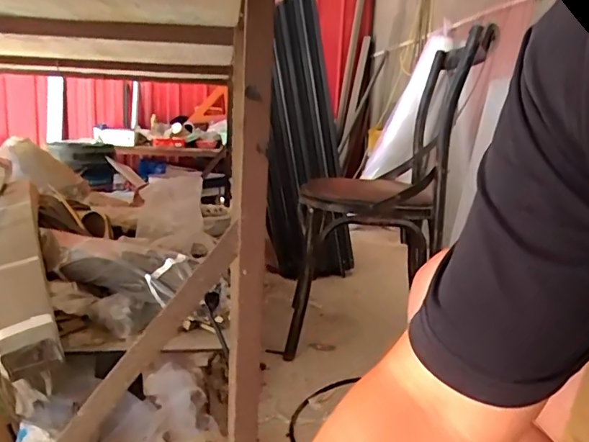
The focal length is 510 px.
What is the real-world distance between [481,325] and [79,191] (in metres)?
2.46

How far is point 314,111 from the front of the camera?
2.05 m

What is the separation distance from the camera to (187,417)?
3.073 feet

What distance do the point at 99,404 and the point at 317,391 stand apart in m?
0.72

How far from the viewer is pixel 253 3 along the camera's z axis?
19.79 inches

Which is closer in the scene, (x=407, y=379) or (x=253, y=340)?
(x=407, y=379)

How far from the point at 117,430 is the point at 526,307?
2.554 ft

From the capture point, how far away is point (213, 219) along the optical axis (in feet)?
5.49

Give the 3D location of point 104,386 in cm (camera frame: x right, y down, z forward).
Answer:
(-20.8, 18.2, 55.7)

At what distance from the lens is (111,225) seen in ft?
5.17

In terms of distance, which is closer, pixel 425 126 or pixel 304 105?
pixel 425 126

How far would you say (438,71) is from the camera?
1651 millimetres

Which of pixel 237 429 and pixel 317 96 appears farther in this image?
pixel 317 96

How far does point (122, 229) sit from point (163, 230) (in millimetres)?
204

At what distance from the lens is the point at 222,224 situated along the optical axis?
1.69 meters

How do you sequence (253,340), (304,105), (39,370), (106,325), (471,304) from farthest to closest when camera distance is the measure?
(304,105), (106,325), (39,370), (253,340), (471,304)

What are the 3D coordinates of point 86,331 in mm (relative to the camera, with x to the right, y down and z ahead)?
(-401, 213, 977)

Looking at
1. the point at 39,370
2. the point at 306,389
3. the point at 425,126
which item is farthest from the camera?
the point at 425,126

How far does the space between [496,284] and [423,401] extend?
0.308 feet

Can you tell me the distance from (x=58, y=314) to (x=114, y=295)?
0.11m

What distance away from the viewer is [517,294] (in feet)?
0.94

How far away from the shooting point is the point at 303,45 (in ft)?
6.43

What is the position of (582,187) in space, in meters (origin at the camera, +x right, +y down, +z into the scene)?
(0.149, -0.017, 0.263)
